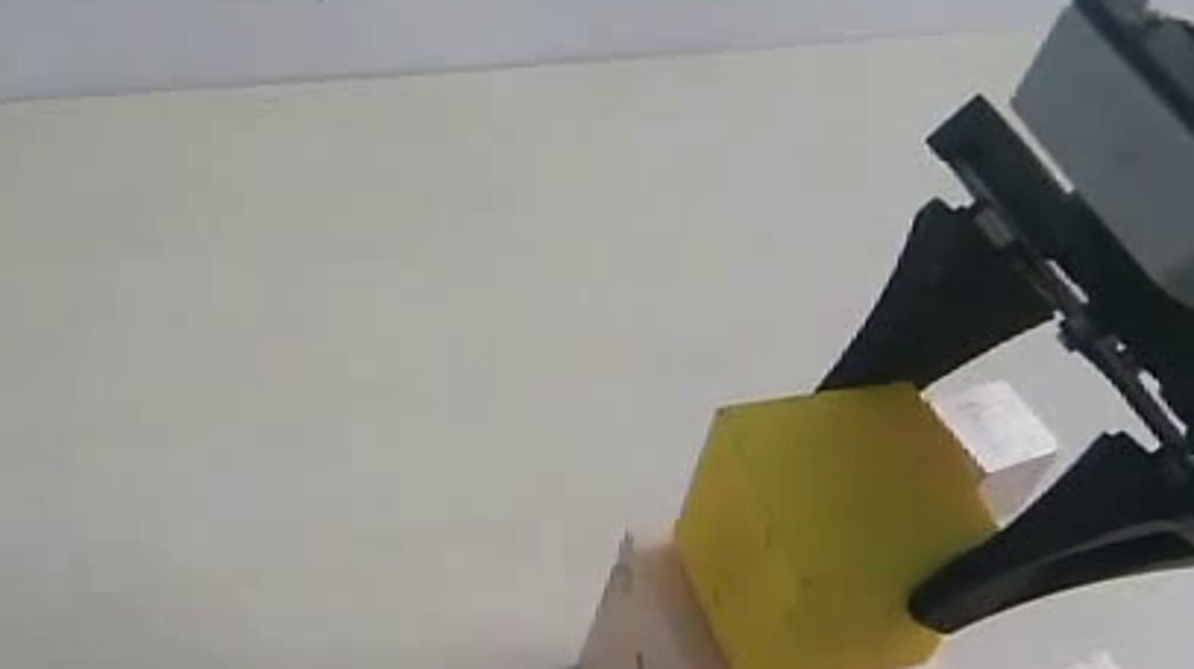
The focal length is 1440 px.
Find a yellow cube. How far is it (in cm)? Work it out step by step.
Pixel: (828, 503)
Endpoints: (685, 563), (983, 510)
Apparent size = √((983 − 685)² + (563 − 510)²) = 303 px
True size ≈ 8.3 cm
Depth = focal length × true size ÷ apparent size = 1440 × 8.3 ÷ 303 = 39.4 cm
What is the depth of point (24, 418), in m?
0.54
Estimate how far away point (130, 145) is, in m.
0.64
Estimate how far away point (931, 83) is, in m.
0.76
